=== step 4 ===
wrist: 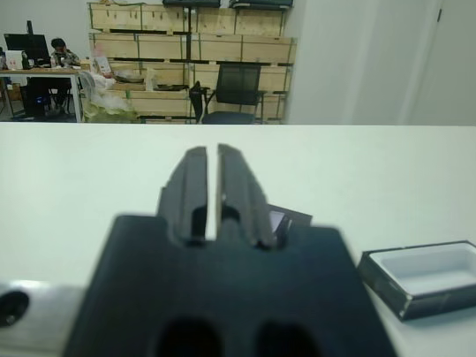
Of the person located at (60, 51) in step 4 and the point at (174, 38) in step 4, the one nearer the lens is the point at (174, 38) in step 4.
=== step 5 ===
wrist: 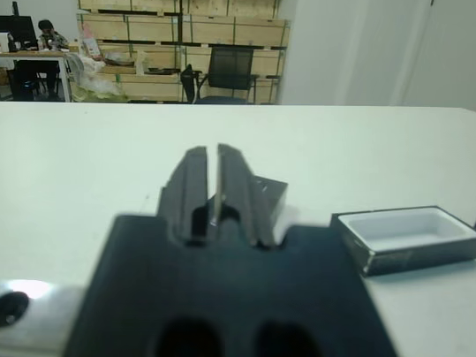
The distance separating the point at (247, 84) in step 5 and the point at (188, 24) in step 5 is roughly 0.8 metres.
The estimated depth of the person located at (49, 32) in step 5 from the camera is 2.7 metres.
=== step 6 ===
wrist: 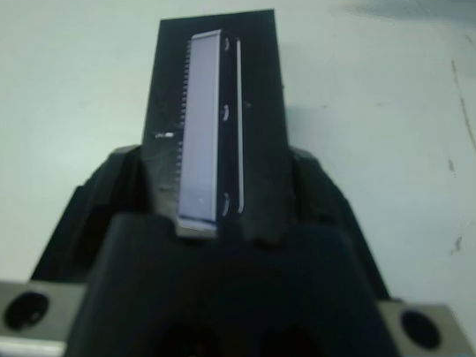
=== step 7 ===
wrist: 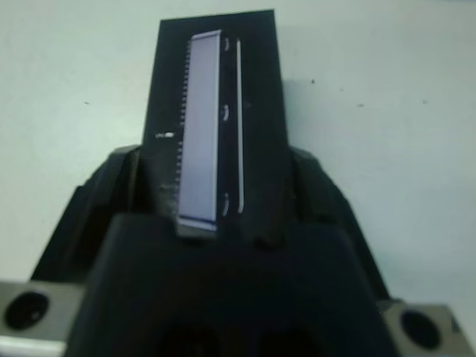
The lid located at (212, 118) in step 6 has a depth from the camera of 0.1 metres.
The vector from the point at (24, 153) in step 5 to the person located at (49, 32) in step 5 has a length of 3.5 metres.
